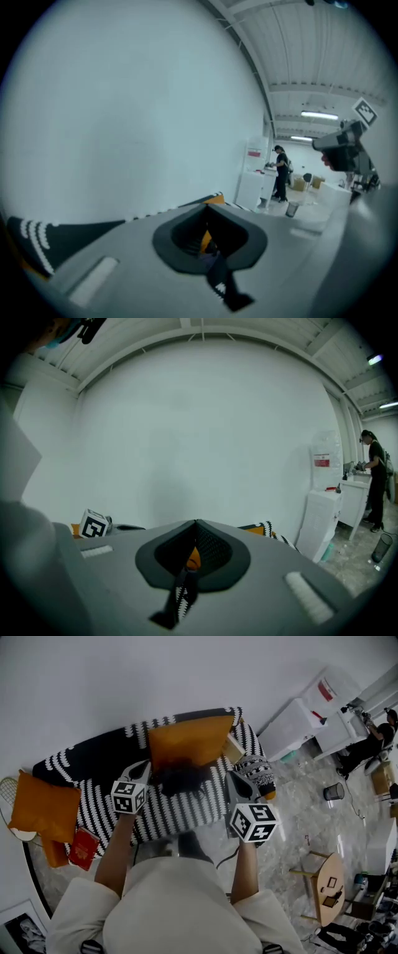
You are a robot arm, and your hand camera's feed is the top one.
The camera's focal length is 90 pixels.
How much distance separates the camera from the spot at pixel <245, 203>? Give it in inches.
The spot at pixel <245, 203> sits about 48.1 in away.
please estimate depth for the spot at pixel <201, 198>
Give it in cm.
74.5 cm.
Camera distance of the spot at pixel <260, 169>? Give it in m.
About 1.211 m from the camera.
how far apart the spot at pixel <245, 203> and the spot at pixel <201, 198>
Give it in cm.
Roughly 87.8 cm in a straight line.
